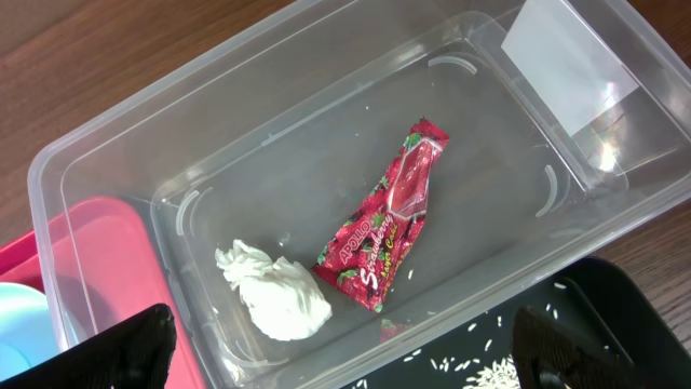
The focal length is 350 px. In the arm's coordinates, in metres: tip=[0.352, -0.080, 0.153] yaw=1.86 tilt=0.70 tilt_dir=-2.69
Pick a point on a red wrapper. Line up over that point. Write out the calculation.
Red wrapper: pixel (363, 254)
Going straight down, the gripper lands at: (372, 302)
Error right in the image ~ -0.006 m
Error up in the image ~ 0.033 m
Image right, in the arm's axes = (cos(yaw), sin(yaw)) = (cos(1.86), sin(1.86)) = (-0.285, 0.958)
Image up, in the arm's axes = (-sin(yaw), cos(yaw)) = (-0.958, -0.285)
Move = error right * image right + error up * image up = -0.006 * (-0.285, 0.958) + 0.033 * (-0.958, -0.285) = (-0.030, -0.015) m
Target = tip + move = (0.352, -0.080) + (-0.030, -0.015) = (0.322, -0.095) m
Length of the move = sqrt((-0.030)**2 + (-0.015)**2) = 0.034 m
Lined up to begin with (within 0.02 m)? 0.034 >= 0.02, so no
